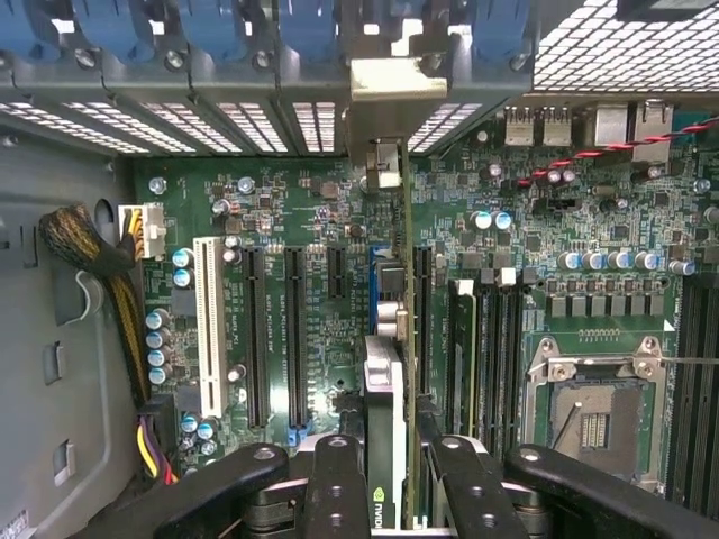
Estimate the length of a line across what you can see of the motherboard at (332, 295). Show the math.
Real span ≈ 27.5 cm
Edges: (144, 288), (681, 310)
Apparent span = sqrt((681 - 144)^2 + (310 - 288)^2) = 537 px
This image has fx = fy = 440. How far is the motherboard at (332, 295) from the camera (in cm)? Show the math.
Depth = focal length * real span / apparent span = 440 * 27.5 / 537 = 22.5 cm
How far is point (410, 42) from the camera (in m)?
0.104
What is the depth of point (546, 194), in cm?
22.0
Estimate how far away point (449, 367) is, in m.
0.225
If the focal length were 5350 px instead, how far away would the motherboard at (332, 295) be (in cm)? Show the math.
Depth = focal length * real span / apparent span = 5350 * 27.5 / 537 = 274.0 cm
